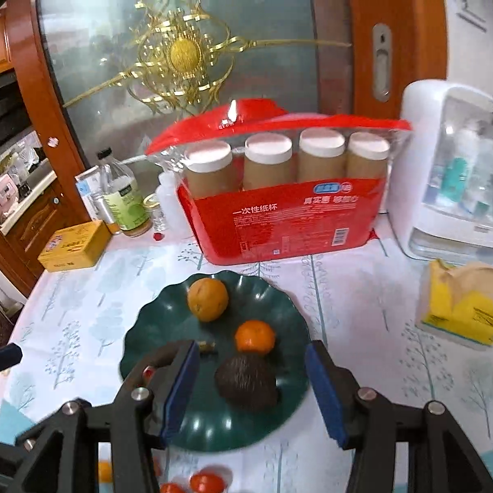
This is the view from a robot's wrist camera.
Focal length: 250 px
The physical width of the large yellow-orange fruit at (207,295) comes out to 5 cm.
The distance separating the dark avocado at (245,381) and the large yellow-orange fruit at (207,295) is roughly 12 cm.
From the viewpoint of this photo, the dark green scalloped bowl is 24 cm away.
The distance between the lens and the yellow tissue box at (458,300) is 23 cm.
